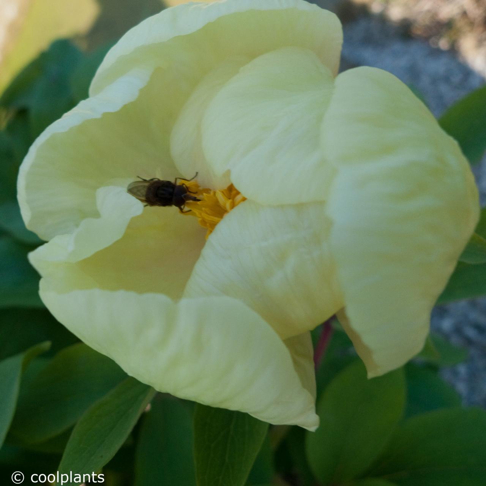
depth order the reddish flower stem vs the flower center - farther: reddish flower stem
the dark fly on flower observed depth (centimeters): 14.0
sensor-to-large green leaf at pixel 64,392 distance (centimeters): 16.0
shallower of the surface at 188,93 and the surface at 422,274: surface at 422,274
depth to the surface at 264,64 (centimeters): 13.3
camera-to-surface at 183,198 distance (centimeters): 14.1
